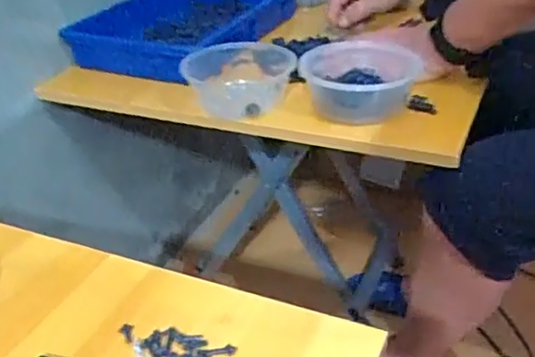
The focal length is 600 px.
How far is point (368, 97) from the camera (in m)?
0.690
